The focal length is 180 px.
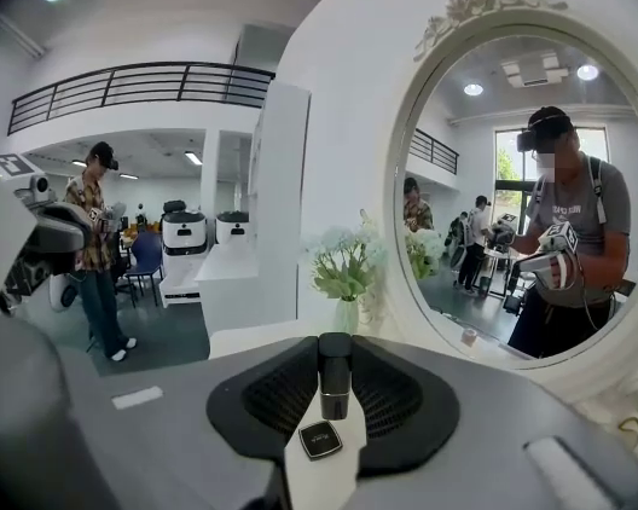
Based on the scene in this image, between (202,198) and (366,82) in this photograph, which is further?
(202,198)

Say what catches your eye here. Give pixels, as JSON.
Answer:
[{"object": "black makeup tube", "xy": [336, 376]}, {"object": "square compact", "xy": [318, 441]}]

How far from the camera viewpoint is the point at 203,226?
7.043 ft

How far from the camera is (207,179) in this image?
2603 mm

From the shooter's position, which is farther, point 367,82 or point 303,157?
point 303,157

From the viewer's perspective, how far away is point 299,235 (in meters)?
1.15

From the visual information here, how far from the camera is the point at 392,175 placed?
0.37 meters

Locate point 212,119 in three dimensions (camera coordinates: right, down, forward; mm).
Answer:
(-1862, -2245, 2407)

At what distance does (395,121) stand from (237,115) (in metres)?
3.43

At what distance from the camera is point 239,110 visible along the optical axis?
8.254 feet

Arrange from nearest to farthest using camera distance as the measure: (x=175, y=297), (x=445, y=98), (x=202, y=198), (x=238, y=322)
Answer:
1. (x=445, y=98)
2. (x=175, y=297)
3. (x=238, y=322)
4. (x=202, y=198)

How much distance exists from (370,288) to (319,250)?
0.16 m

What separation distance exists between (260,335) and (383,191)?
565mm

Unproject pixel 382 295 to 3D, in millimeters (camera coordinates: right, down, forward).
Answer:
(143, 94, 395)

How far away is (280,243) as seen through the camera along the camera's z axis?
1.12 metres

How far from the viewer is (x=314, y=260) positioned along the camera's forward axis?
356 millimetres

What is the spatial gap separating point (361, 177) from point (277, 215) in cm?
70.1

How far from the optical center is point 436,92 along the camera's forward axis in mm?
244
